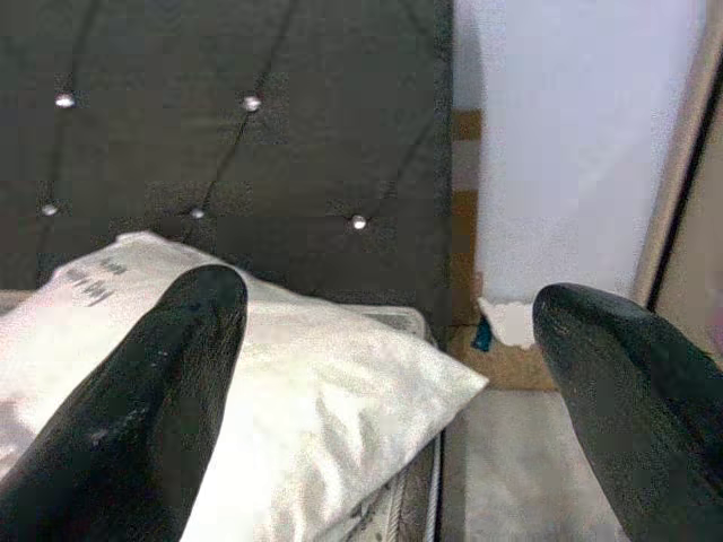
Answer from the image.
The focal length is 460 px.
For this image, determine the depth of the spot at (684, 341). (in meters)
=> Around 0.072 m.
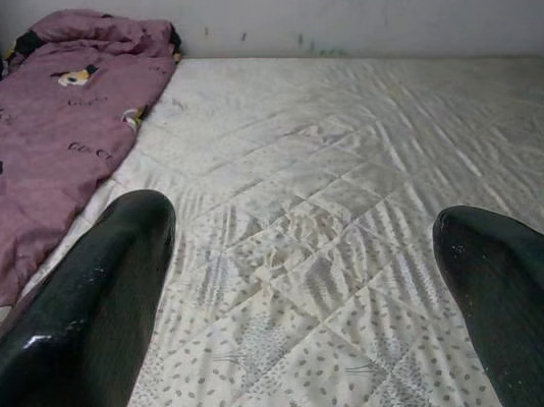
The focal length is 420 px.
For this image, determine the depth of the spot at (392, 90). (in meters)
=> Around 1.110 m.
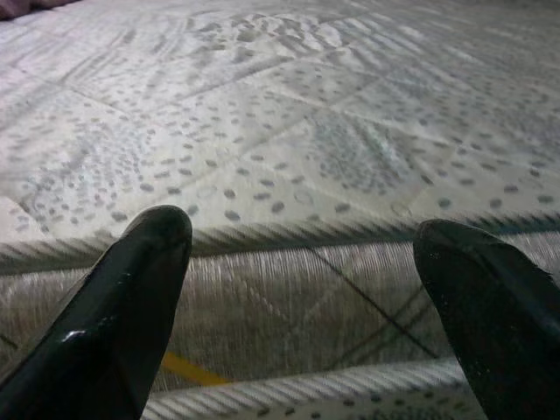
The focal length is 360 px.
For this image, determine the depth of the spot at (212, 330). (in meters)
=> Around 0.153 m.
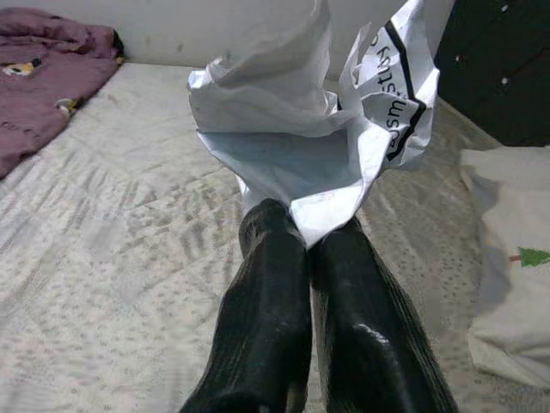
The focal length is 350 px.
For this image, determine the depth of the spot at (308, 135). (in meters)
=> Around 0.099 m.
